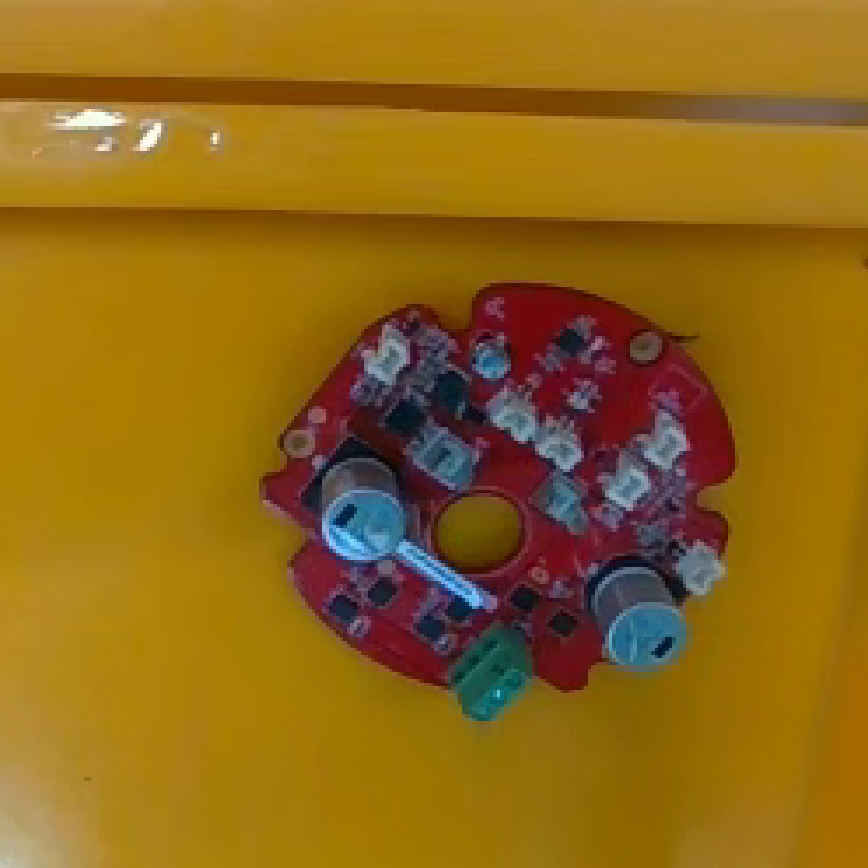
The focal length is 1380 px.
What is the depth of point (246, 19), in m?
0.191
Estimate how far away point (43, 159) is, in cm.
19.5
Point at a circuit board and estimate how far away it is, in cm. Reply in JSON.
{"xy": [600, 439], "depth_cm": 27.3}
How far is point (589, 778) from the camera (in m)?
0.315
